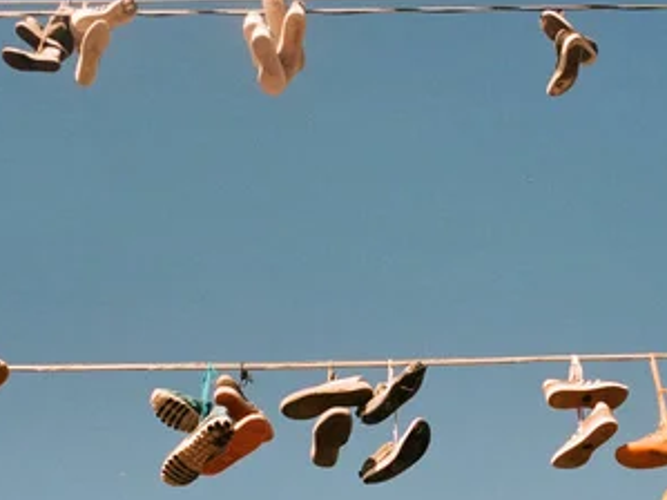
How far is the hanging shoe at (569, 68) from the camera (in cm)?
520.7
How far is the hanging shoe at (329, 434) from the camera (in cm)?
468.0
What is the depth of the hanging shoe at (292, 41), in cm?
484.0
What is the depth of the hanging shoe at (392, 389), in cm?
458.4
